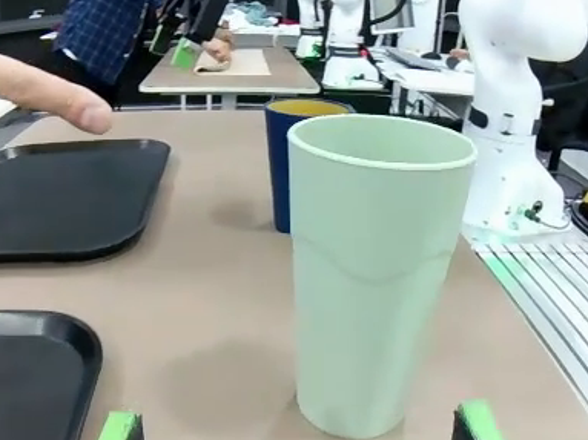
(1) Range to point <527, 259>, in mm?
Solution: Point <527, 259> sits about 796 millimeters away.
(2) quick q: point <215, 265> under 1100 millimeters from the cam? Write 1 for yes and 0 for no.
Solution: 1
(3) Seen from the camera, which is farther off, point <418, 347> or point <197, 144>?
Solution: The more distant is point <197, 144>.
